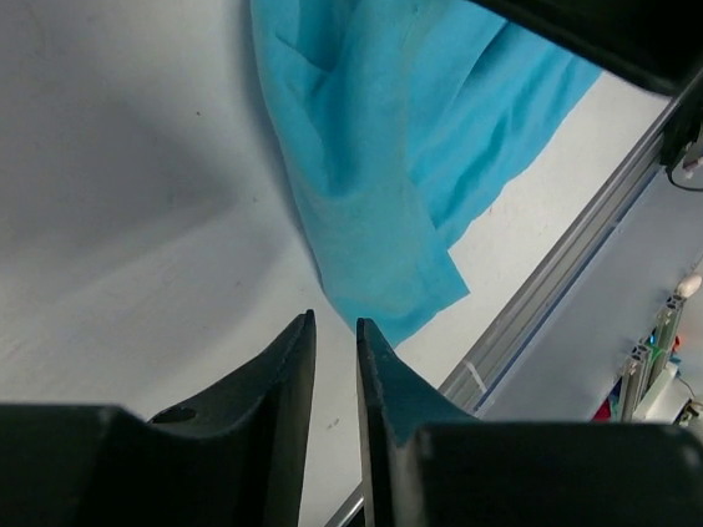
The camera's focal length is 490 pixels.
how far away is point (x=535, y=130) from the camera in this shot
(Unit: mm) Tell me briefly. That's 282mm.
how far away is point (x=454, y=82) from the camera in this shot
(Unit: mm) Tell me briefly. That's 222mm.
how far away is point (x=328, y=340) from the camera in this shot
(Unit: mm) Tell me briefly. That's 255mm.
how far away is point (x=297, y=308) from the camera in this shot
(Unit: mm) Tell me briefly. That's 229mm.
how far away is point (x=345, y=128) from the camera in this shot
(Unit: mm) Tell me briefly. That's 164mm.
how far away is point (x=296, y=39) from the camera in this shot
(Unit: mm) Tell me briefly. That's 160mm.
Say the depth of point (x=221, y=95). (Unit: mm) Tell me briefly. Around 162mm.
Distance from point (x=345, y=128) to point (x=454, y=82) in mm? Tell me briefly. I'd say 84mm.
